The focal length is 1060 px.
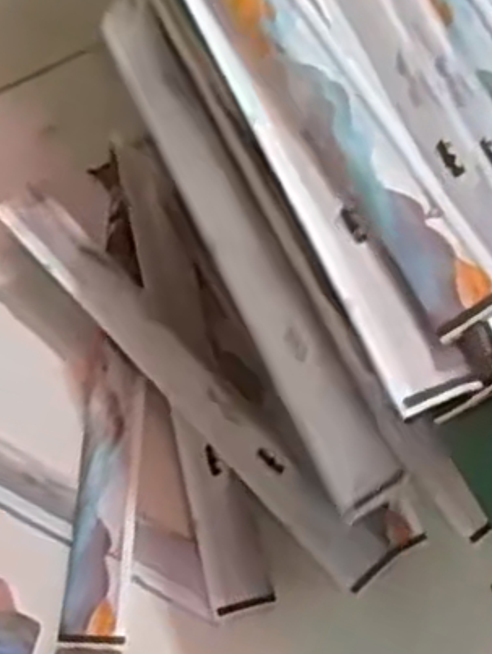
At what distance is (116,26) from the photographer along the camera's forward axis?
0.534 meters

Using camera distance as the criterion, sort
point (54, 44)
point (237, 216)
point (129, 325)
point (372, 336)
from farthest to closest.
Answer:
point (54, 44) > point (129, 325) > point (237, 216) > point (372, 336)

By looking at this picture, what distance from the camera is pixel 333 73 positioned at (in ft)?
1.378

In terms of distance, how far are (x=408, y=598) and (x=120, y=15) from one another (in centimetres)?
31.1

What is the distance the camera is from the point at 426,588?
49.1cm

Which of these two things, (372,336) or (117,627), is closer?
(372,336)

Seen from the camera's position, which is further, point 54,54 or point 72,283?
point 54,54

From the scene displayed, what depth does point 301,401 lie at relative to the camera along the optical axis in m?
0.442

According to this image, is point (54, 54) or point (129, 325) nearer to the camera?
point (129, 325)

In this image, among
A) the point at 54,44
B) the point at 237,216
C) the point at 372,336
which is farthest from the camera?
the point at 54,44

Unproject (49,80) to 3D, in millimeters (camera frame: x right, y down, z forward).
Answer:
(-116, -147, 665)

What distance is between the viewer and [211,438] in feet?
1.727

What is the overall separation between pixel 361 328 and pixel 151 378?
0.186 m

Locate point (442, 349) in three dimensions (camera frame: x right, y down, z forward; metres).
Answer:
(0.070, 0.008, 0.373)

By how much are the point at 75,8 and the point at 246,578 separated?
349 mm

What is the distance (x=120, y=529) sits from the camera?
1.687 feet

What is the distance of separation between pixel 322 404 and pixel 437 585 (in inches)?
4.65

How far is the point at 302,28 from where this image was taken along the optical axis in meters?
0.433

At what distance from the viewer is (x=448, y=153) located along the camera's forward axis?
0.392 m

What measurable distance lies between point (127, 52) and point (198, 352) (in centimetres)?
14.9

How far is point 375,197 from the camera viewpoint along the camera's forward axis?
39.6 centimetres

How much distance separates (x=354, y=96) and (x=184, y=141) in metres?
0.110

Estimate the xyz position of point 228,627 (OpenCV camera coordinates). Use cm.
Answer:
(-0.9, 14.1, 49.5)
